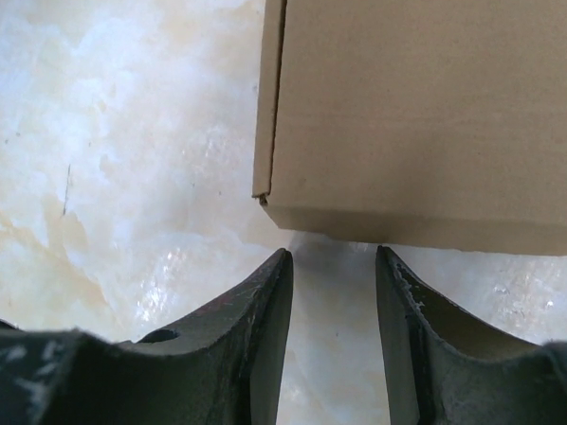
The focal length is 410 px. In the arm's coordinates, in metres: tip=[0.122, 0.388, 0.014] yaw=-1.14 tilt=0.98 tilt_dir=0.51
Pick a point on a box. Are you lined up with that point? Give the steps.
Box: at (502, 110)
Spot straight below the gripper: (335, 256)
Error right in the image ≈ 0.053 m
Error up in the image ≈ 0.043 m
Image right, in the arm's axes = (cos(yaw), sin(yaw)) = (cos(-1.14), sin(-1.14)) = (0.418, -0.909)
Image up, in the arm's axes = (-sin(yaw), cos(yaw)) = (0.909, 0.418)
Move = error right · image right + error up · image up = 0.053 · (0.418, -0.909) + 0.043 · (0.909, 0.418) = (0.061, -0.030) m
Target = tip + move = (0.122, 0.388) + (0.061, -0.030) = (0.183, 0.358) m
Length of the move = √(0.061² + (-0.030)²) = 0.068 m
Lined up (within 0.02 m)? 0.068 ≥ 0.02, so no
